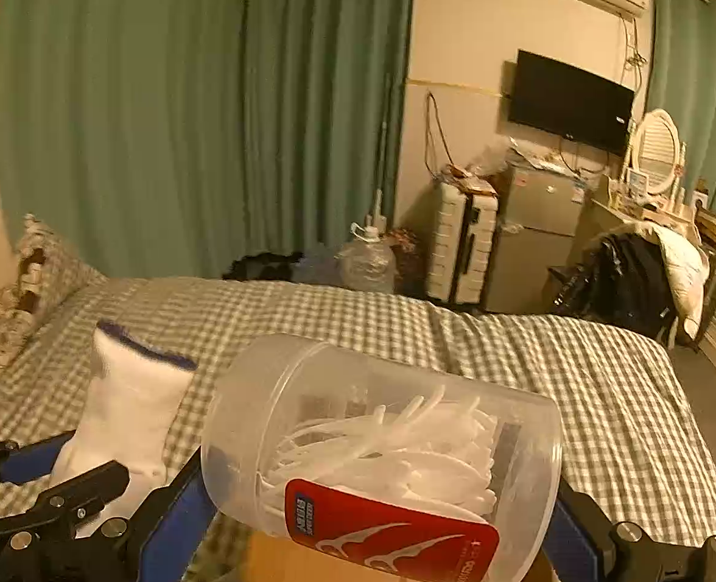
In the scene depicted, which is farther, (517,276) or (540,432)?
(517,276)

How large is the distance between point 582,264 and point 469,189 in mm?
648

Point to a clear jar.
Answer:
(382, 461)

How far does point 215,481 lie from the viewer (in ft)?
0.283

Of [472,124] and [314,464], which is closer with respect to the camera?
[314,464]

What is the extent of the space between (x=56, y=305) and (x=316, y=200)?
5.680 ft

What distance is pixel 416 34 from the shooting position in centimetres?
166.2

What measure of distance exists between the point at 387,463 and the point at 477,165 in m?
2.011

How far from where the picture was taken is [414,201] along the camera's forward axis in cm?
208.2

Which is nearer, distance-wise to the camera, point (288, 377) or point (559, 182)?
point (288, 377)

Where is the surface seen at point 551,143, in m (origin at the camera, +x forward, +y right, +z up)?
(1.771, 1.042, 0.849)

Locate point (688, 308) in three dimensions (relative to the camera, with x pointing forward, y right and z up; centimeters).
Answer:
(81.6, 100.4, -0.7)

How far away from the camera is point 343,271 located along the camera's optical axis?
161.5 cm

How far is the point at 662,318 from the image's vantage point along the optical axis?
0.898 meters

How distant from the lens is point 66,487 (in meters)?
0.099

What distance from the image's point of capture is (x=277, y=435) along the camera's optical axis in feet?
0.286

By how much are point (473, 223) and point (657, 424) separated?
1.367 m

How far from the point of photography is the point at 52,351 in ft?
1.580
